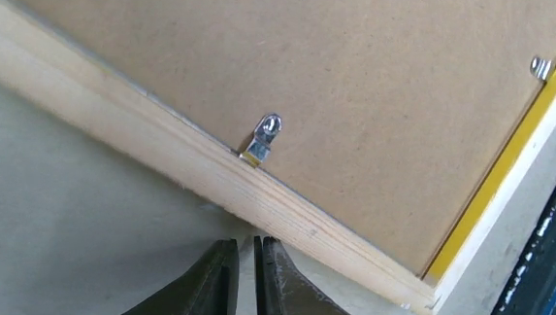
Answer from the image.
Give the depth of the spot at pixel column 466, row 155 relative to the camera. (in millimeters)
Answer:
205 millimeters
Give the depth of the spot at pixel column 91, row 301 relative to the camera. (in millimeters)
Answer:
127 millimeters
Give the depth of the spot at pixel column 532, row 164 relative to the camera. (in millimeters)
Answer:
245 millimeters
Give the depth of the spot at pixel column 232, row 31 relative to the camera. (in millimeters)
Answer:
125 millimeters
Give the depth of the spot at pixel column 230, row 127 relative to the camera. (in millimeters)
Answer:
133 millimeters
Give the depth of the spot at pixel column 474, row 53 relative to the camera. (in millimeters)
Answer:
186 millimeters
